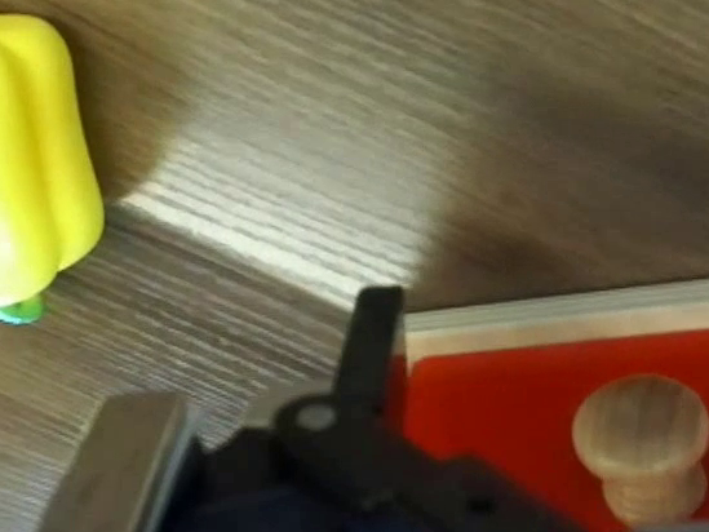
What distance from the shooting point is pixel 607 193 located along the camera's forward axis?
0.661 ft

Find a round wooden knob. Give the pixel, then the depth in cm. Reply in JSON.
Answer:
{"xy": [642, 425], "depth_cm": 15.6}

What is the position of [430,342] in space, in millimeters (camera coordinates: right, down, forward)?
(17, 17, 215)

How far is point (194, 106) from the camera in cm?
22.0

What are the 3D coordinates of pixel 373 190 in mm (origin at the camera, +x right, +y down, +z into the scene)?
(5, -17, 219)

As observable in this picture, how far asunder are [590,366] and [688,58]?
0.07 meters

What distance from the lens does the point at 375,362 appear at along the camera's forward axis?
0.13m

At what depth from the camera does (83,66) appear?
22.3cm

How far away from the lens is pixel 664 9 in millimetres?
175

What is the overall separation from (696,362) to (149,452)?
0.12m

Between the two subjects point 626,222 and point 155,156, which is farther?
point 155,156

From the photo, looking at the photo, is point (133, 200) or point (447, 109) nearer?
point (447, 109)

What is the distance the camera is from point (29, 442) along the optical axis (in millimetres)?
303

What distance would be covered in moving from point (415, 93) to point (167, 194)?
69mm

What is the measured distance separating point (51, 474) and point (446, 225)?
6.33 inches

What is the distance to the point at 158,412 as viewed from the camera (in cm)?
11.8

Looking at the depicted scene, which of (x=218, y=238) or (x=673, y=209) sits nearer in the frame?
(x=673, y=209)

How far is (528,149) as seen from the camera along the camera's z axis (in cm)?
20.1
